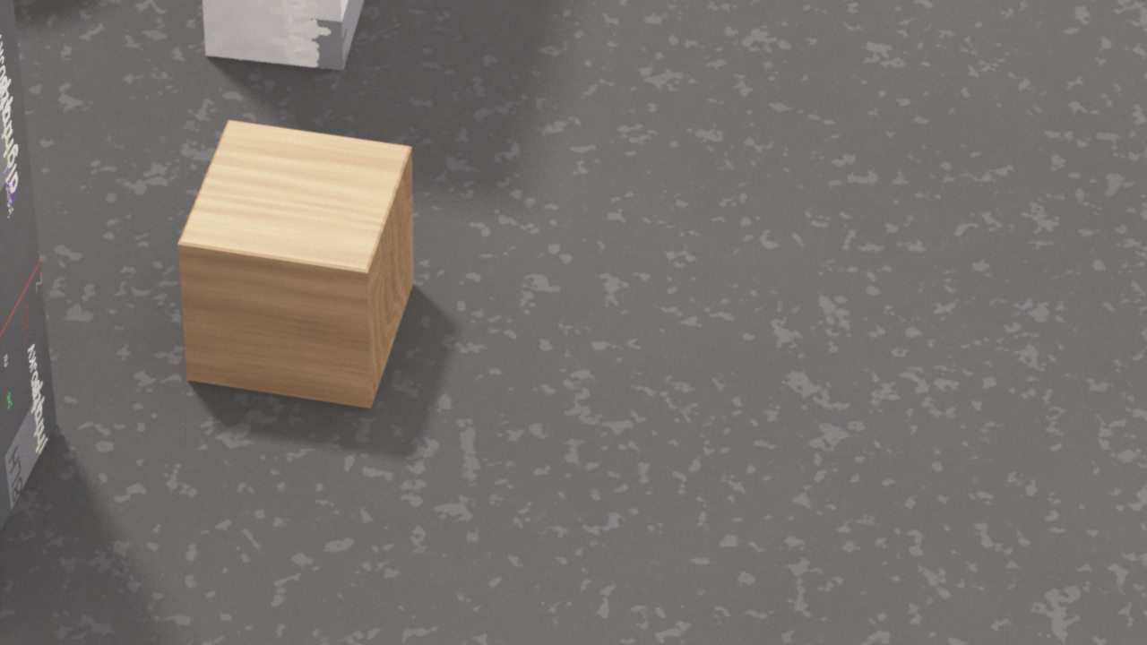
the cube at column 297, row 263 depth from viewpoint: 90 cm
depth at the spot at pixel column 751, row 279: 97 cm
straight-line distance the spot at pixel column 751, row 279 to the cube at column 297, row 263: 13 cm
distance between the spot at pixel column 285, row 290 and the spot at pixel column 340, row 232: 2 cm
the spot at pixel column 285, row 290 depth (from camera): 91 cm
